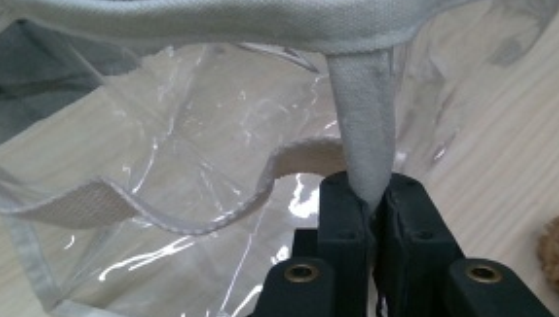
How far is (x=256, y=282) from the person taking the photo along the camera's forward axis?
0.854ft

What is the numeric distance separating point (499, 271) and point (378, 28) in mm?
48

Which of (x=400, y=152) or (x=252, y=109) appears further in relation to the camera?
(x=252, y=109)

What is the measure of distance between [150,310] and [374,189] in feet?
0.69

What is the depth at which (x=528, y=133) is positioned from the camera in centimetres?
29.9

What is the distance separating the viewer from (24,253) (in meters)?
0.29

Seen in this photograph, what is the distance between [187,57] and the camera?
1.225 ft

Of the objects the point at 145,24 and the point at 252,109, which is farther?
the point at 252,109

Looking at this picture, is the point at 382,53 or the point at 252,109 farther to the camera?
the point at 252,109

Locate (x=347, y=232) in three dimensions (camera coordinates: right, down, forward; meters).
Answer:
(0.013, 0.014, 0.081)

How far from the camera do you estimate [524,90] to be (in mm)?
321

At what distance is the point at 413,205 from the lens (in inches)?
3.49

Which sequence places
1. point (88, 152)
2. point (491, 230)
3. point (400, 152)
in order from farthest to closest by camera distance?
point (88, 152)
point (400, 152)
point (491, 230)

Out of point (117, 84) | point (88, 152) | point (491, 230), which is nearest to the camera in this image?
point (491, 230)

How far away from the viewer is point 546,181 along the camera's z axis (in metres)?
0.28

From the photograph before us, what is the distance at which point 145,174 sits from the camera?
31.6cm

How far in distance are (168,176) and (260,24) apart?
24.8 centimetres

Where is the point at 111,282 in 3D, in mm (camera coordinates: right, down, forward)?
(-103, 78, 271)

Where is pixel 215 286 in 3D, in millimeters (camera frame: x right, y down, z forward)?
(-39, 79, 262)

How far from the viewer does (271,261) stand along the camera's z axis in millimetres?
266

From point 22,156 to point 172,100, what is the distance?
0.380 ft

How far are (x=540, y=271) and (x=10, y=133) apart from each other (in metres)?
0.39

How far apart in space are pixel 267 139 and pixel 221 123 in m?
0.04
